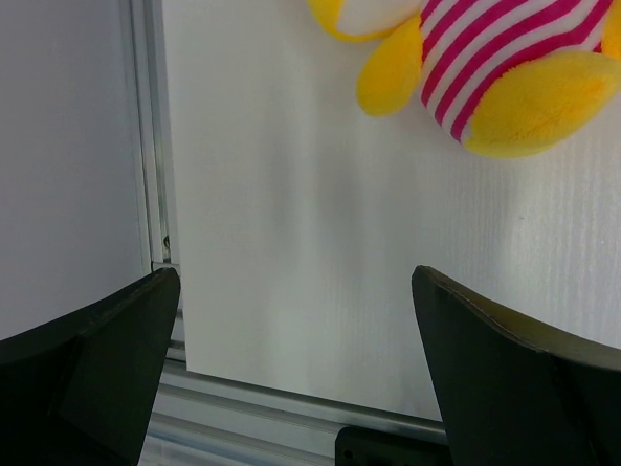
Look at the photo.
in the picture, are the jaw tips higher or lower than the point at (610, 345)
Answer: The jaw tips are higher in the picture.
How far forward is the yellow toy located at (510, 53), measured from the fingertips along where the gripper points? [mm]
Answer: Close to 71 mm.
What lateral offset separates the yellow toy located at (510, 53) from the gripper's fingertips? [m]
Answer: About 0.084 m to the right.
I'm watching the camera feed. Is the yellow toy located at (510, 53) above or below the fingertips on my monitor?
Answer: In the photo, the yellow toy located at (510, 53) is above the fingertips.
